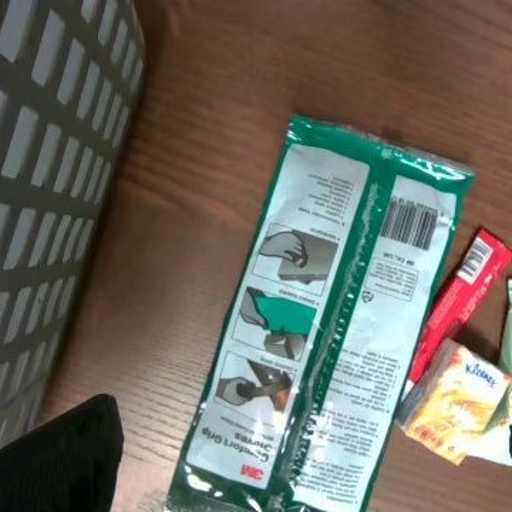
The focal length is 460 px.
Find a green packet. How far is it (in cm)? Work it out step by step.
Pixel: (340, 327)
Opposite edges: (229, 309), (409, 367)
Size in the image = √((409 - 229)² + (367 - 309)²) = 189 px
True size ≈ 13.2 cm
Depth = focal length · true size / size in the image = 460 · 13.2 / 189 = 32.1 cm
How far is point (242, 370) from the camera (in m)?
0.319
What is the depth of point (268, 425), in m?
0.319
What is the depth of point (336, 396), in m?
0.321
